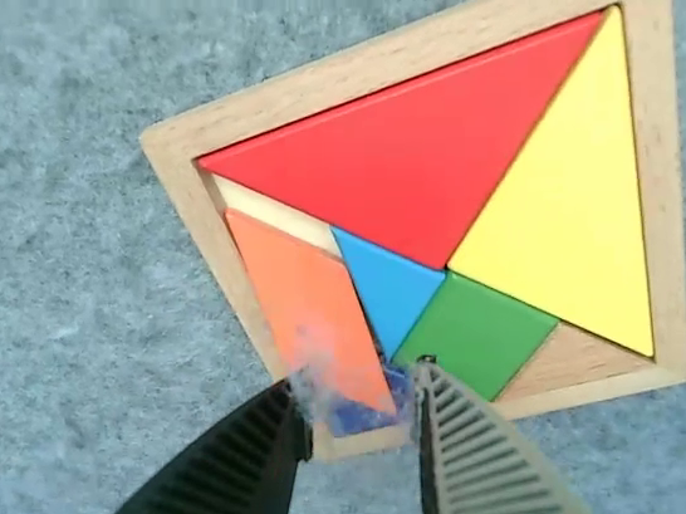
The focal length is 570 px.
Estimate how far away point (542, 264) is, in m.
0.149
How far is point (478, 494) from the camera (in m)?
0.089
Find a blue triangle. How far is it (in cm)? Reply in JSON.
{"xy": [396, 288], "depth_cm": 15.5}
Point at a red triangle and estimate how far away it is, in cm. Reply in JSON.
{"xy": [410, 157], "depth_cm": 13.5}
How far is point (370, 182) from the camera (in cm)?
13.9
